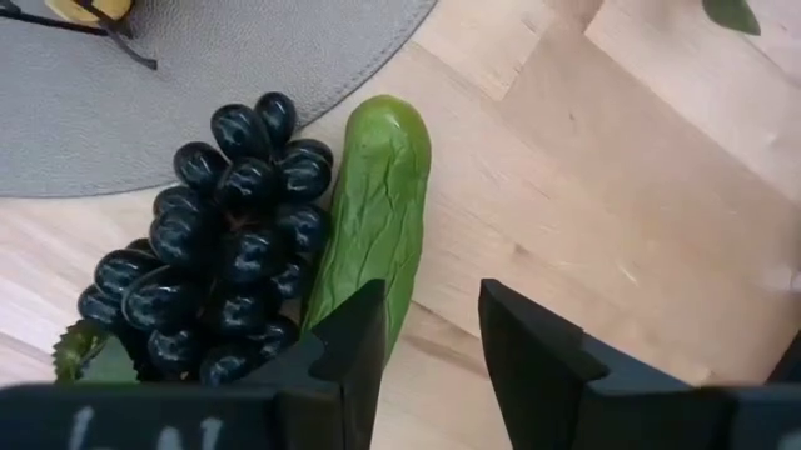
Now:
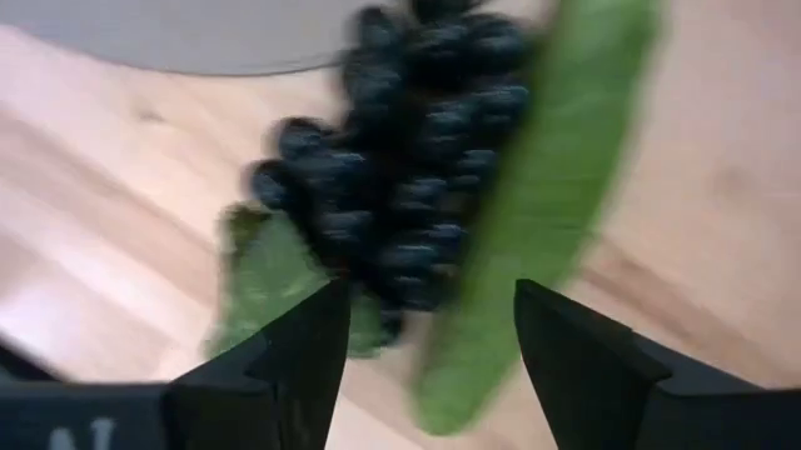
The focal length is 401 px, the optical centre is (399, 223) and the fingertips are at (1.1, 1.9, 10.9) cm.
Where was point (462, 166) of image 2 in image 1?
[283, 278]
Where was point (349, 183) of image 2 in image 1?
[169, 311]
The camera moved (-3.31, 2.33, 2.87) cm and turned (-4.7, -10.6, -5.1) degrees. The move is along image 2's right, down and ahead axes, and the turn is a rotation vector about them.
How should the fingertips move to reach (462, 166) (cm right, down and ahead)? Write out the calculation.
In image 1: (283, 278)
Lens distortion: small
With the camera's turn undone = (283, 278) rotated by (4.7, 10.6, 5.1) degrees = (358, 237)
Disparity in x = 358 − 462 = -104 px
Pixels from centre = 358 − 399 = -41 px
Depth = (focal length × move right − pixels from centre × move ahead) ÷ disparity = (401 × (-3.31) − (-41) × 2.87) ÷ (-104) = (-1327.31 − (-117.67)) ÷ (-104) = -1209.64 ÷ (-104) = 11.6 cm
Right of the camera = (x − centre x) × depth ÷ focal length = (462 − 399) × 11.6 ÷ 401 = 1.8 cm
Down from the camera = (y − centre y) × depth ÷ focal length = (166 − 223) × 11.6 ÷ 401 = -1.6 cm
Offset = (right, down, depth) − fingertips = (1.8, -1.6, 11.6) − (1.1, 1.9, 10.9) = (0.7, -3.5, 0.7) cm
Between the fingers? no
